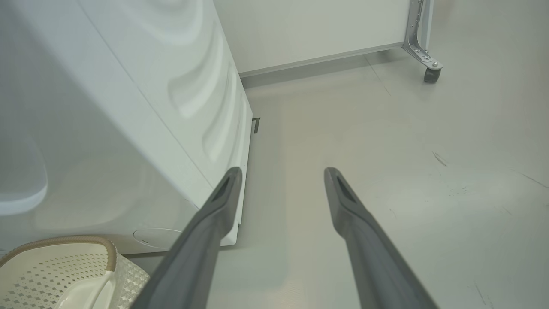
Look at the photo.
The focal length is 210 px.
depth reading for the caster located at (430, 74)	68 centimetres
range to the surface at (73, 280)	46 centimetres
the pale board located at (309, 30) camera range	74 centimetres
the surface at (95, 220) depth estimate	34 centimetres
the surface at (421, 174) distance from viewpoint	48 centimetres
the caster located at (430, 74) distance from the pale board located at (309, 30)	44 centimetres
